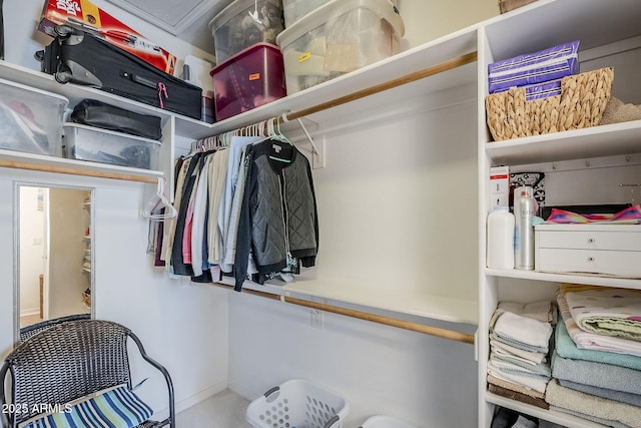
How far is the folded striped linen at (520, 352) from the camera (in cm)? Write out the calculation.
Edges: (490, 345), (546, 360)
Real size ≈ 17.2 cm
Size in the image = √((546 − 490)² + (360 − 345)²) = 58 px
Focal length ≈ 300 px
Depth = focal length × real size / size in the image = 300 × 17.2 / 58 = 89.0 cm
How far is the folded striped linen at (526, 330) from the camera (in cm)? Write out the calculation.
Edges: (494, 324), (550, 340)
Real size ≈ 17.7 cm
Size in the image = √((550 − 494)² + (340 − 324)²) = 58 px
Depth = focal length × real size / size in the image = 300 × 17.7 / 58 = 91.6 cm
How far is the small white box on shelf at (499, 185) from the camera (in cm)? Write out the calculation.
Edges: (499, 166), (499, 208)
Real size ≈ 13.8 cm
Size in the image = 208 − 166 = 42 px
Depth = focal length × real size / size in the image = 300 × 13.8 / 42 = 98.6 cm
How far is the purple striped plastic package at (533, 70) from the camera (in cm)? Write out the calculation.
Edges: (487, 80), (578, 56)
Real size ≈ 27.4 cm
Size in the image = √((578 − 487)² + (80 − 56)²) = 94 px
Depth = focal length × real size / size in the image = 300 × 27.4 / 94 = 87.4 cm
